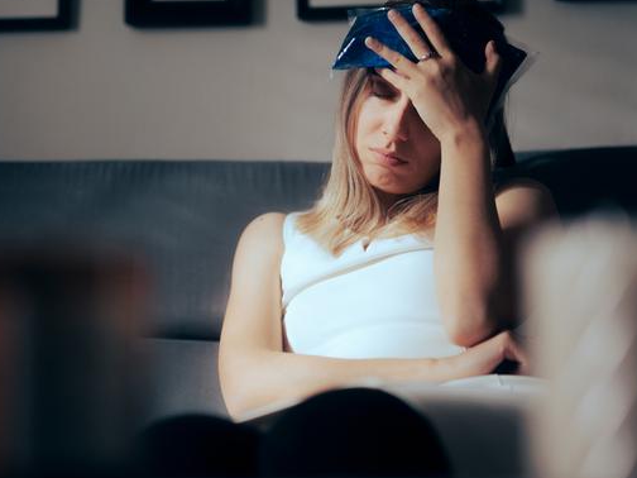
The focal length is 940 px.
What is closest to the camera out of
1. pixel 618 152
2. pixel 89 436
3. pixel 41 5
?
pixel 89 436

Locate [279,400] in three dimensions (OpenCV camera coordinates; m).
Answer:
(-0.05, 0.21, 1.21)

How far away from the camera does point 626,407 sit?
34 cm

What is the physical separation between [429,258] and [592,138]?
816mm

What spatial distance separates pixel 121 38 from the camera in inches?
79.9

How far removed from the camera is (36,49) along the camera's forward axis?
6.72 feet

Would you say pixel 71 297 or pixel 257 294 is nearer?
pixel 71 297

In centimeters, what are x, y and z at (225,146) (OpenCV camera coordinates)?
(-20, -20, 201)

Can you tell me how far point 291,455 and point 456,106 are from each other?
0.73m

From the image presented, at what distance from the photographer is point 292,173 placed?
1.74 meters

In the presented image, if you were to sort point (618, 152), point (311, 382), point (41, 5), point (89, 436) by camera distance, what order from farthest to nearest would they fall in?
point (41, 5)
point (618, 152)
point (311, 382)
point (89, 436)

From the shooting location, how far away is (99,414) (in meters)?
0.33

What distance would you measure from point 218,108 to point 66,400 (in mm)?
1721

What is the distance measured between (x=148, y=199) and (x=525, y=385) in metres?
0.93

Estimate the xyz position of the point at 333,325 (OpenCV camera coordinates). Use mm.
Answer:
(20, 120, 1305)

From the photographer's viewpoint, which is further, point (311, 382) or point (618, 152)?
point (618, 152)

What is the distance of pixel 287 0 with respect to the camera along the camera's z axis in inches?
78.6

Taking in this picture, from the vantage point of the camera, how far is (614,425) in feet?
1.12

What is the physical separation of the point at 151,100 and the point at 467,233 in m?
1.04

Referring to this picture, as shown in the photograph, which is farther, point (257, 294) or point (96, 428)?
point (257, 294)

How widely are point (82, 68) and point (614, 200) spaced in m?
1.14

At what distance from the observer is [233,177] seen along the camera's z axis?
1.75m

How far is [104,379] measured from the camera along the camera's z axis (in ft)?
1.09
